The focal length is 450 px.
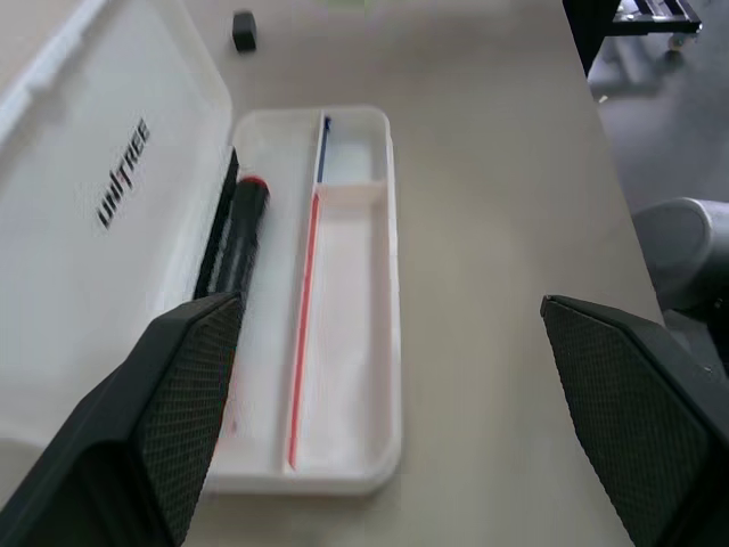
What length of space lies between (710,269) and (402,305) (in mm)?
247

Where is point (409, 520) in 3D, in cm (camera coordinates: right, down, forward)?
(1.3, 7.0, 12.7)

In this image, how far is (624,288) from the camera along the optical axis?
0.168 meters

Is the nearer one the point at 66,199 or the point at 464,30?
the point at 66,199

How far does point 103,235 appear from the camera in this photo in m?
0.134

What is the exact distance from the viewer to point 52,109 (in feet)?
0.383

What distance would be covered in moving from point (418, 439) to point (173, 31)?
0.182 metres

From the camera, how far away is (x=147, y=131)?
158 millimetres

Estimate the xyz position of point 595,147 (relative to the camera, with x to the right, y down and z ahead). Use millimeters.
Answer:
(113, -64, 214)

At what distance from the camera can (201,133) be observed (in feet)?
0.643

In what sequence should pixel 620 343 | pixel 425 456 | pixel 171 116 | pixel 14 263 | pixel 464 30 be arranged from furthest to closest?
pixel 464 30, pixel 171 116, pixel 425 456, pixel 14 263, pixel 620 343

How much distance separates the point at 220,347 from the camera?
0.283 ft

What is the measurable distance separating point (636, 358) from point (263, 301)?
0.135 m

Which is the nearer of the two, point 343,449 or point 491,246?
point 343,449

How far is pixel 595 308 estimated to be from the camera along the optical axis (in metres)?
0.082

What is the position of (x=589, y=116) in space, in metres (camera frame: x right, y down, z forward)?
(0.117, -0.084, 0.227)

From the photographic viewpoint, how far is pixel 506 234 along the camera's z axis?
187 mm

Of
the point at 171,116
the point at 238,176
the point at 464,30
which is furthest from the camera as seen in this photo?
the point at 464,30

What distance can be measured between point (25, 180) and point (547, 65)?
259 mm

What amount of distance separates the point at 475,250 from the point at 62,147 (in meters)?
0.145

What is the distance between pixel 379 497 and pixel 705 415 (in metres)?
0.098

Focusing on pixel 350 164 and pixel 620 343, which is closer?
pixel 620 343

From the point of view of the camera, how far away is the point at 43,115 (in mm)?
114
